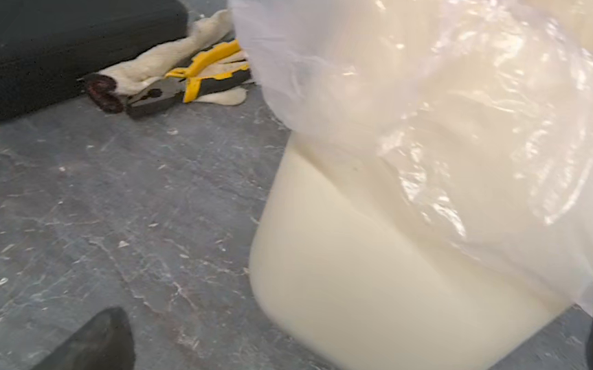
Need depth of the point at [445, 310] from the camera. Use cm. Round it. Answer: It's about 26 centimetres away.
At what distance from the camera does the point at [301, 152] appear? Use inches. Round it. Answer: The camera is 10 inches from the point at [301, 152].
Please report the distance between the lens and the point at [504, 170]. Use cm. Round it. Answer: Around 16 centimetres.
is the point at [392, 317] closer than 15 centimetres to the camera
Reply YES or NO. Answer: NO
